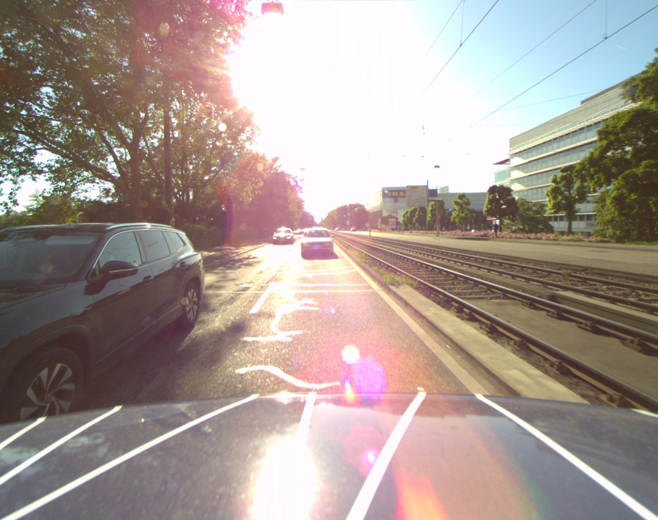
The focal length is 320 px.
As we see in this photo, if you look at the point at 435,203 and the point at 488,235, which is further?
the point at 435,203

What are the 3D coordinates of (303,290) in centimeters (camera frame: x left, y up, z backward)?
(70, -78, -846)

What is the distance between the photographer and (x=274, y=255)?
1874cm

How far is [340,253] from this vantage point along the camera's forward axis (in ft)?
60.2

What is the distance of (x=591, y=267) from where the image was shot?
1232 cm

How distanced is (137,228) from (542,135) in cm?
8773

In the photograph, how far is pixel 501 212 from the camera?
40462mm

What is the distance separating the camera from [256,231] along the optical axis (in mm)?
43639

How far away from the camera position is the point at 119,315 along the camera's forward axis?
3150 mm

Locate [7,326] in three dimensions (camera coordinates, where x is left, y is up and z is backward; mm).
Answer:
(2202, -450, -2146)

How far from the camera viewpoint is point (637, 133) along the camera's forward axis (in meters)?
22.3

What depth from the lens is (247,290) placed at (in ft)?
28.8

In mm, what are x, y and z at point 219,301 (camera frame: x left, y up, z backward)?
(2569, -932, -7468)

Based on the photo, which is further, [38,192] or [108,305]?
[38,192]

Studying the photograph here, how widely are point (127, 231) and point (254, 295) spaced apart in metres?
10.5

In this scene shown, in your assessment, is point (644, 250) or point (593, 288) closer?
point (593, 288)

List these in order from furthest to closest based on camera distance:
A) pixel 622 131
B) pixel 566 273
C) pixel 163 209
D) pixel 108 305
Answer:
pixel 622 131
pixel 163 209
pixel 566 273
pixel 108 305

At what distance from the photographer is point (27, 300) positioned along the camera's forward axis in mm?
2633

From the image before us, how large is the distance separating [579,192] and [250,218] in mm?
39618

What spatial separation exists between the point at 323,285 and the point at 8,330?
7.38 metres

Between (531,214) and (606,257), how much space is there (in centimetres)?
4975

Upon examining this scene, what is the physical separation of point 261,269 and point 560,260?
12.9 meters

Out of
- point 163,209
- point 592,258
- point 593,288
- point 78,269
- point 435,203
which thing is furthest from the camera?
point 435,203
